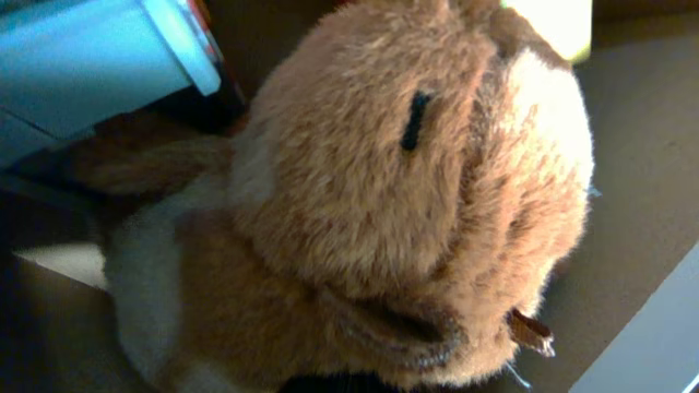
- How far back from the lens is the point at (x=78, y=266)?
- 4.6 in
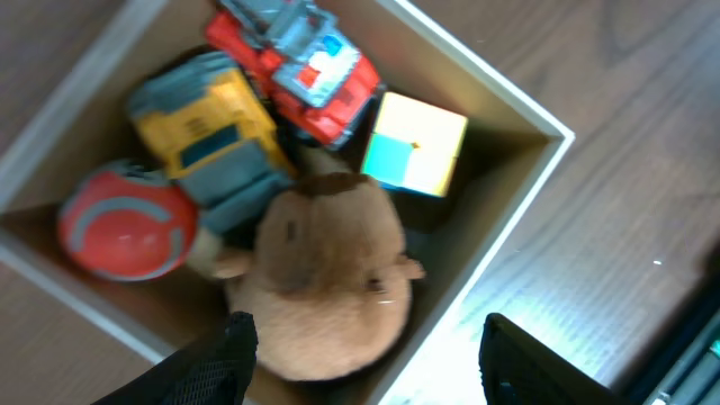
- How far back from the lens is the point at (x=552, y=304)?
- 10.7 in
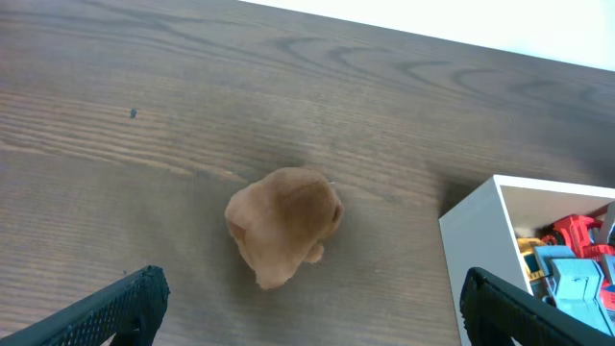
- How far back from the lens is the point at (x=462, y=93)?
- 19.1 in
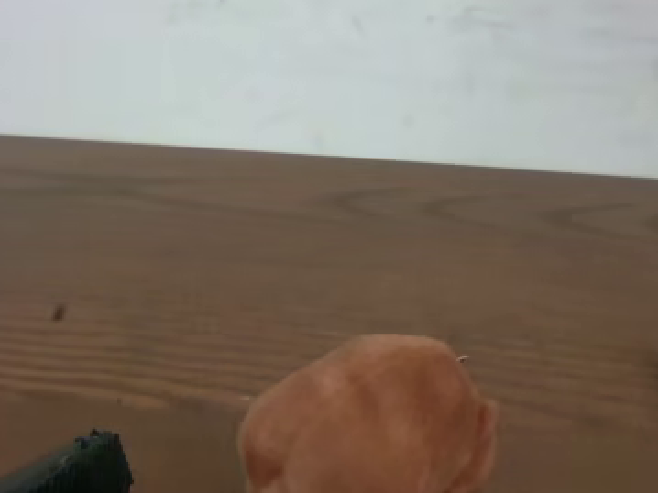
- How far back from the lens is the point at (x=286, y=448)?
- 8.6 in
